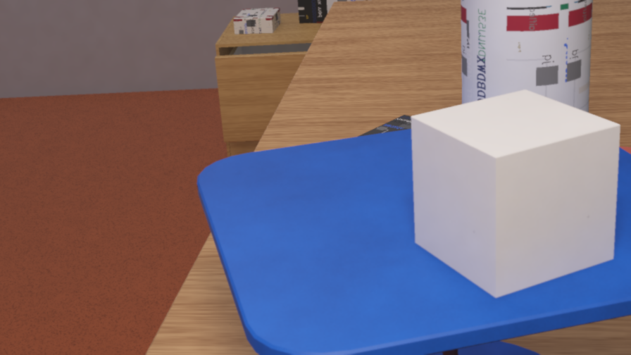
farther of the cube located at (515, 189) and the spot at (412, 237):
the spot at (412, 237)
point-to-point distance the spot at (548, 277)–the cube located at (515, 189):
4.4 cm
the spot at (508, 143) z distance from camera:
35.3 cm
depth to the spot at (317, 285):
38.2 cm
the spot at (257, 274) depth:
39.4 cm
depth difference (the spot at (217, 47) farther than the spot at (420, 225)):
128.0 cm
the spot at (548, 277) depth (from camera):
37.1 cm
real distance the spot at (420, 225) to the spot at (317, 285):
5.3 cm
